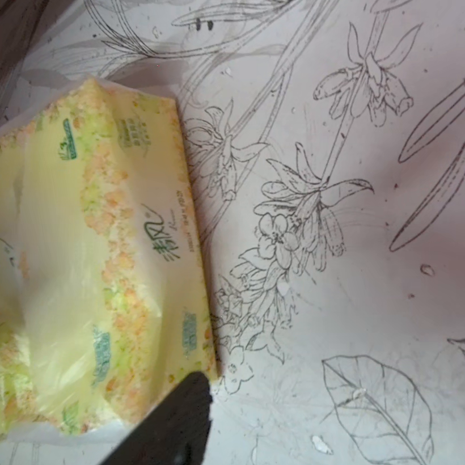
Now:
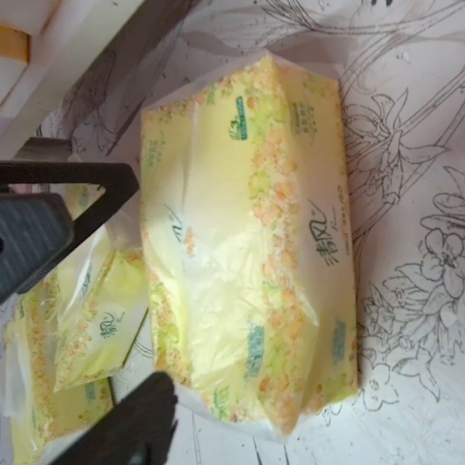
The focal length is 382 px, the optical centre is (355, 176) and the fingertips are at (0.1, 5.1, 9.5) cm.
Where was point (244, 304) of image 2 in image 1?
[88, 315]
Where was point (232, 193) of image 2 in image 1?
[65, 210]
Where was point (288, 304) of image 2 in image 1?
[130, 304]
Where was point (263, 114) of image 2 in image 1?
[89, 131]
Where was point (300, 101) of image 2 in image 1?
[130, 118]
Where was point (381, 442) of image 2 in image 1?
[243, 419]
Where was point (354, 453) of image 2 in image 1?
[222, 440]
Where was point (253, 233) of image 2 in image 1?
[89, 243]
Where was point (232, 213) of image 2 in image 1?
[66, 229]
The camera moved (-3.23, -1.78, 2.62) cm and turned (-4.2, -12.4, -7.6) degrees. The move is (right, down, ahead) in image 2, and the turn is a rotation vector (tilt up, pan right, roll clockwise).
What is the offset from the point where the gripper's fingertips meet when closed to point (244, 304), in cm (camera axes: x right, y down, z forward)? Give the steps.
In image 1: (88, 315)
Lens distortion: small
Corrected for the turn = (88, 315) rotated by (4.2, 12.4, 7.6) degrees = (188, 244)
Parallax in y = 244 - 304 = -60 px
Pixels from centre = 244 - 176 = 68 px
Depth = (focal length * move down - pixels from centre * move ahead) / parallax = (382 * (-1.78) - 68 * 2.62) / (-60) = (-679.96 - 178.16) / (-60) = -858.12 / (-60) = 14.3 cm
Right of the camera ~ -4.2 cm
Down from the camera ~ 4.5 cm
Offset = (right, down, depth) - fingertips = (-4.2, 4.5, 14.3) - (0.1, 5.1, 9.5) = (-4.3, -0.6, 4.8) cm
If I closed now, would that point be between the fingertips? no
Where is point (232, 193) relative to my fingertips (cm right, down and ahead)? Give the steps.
In image 1: (65, 210)
Lens distortion: small
Corrected for the turn = (65, 210) rotated by (4.2, 12.4, 7.6) degrees = (178, 151)
Parallax in x = 178 - 232 = -54 px
Pixels from centre = 178 - 355 = -177 px
Depth = (focal length * move right - pixels from centre * move ahead) / parallax = (382 * (-3.23) - (-177) * 2.62) / (-54) = (-1233.86 - (-463.74)) / (-54) = -770.12 / (-54) = 14.3 cm
Right of the camera = (x - centre x) * depth / focal length = (232 - 355) * 14.3 / 382 = -4.6 cm
Down from the camera = (y - centre y) * depth / focal length = (193 - 176) * 14.3 / 382 = 0.6 cm
Offset = (right, down, depth) - fingertips = (-4.6, 0.6, 14.3) - (0.1, 5.1, 9.5) = (-4.7, -4.5, 4.8) cm
If I closed now, would that point be between the fingertips? no
